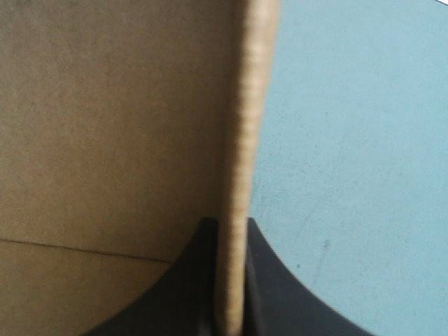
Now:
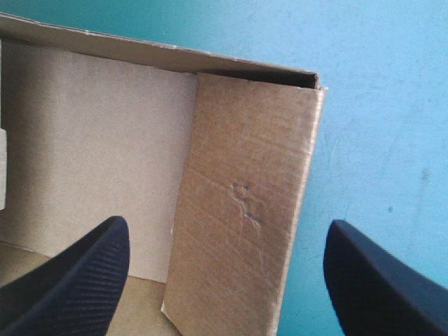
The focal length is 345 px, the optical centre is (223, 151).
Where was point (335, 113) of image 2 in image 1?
[272, 182]
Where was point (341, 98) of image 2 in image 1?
[278, 172]
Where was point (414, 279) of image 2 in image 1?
on the gripper
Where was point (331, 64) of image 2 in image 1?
[276, 147]
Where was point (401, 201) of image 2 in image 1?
[307, 261]
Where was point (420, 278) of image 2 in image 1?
on the gripper
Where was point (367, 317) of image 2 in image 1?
on the gripper
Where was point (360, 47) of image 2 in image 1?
[297, 140]
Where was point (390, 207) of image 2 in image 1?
[299, 264]
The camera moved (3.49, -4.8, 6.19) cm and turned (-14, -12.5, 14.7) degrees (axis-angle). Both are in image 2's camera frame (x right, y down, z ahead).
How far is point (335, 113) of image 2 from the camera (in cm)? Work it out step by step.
Match in image 1: (272, 182)
Lens distortion: small
With the camera's turn undone = (272, 182) rotated by (14, 12.5, -14.7) degrees = (349, 72)
Parallax in y = 72 − 113 = -41 px
Pixels from centre = 72 − 151 = -79 px
Depth = (focal length × move down − pixels from centre × move ahead) / parallax = (345 × (-4.8) − (-79) × 6.19) / (-41) = (-1656 − (-489.01)) / (-41) = -1166.99 / (-41) = 28.5 cm
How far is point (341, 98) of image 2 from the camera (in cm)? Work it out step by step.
Match in image 1: (278, 172)
Lens distortion: small
With the camera's turn undone = (278, 172) rotated by (14, 12.5, -14.7) degrees = (353, 60)
Parallax in y = 60 − 98 = -38 px
Pixels from centre = 60 − 151 = -91 px
Depth = (focal length × move down − pixels from centre × move ahead) / parallax = (345 × (-4.8) − (-91) × 6.19) / (-38) = (-1656 − (-563.29)) / (-38) = -1092.71 / (-38) = 28.8 cm
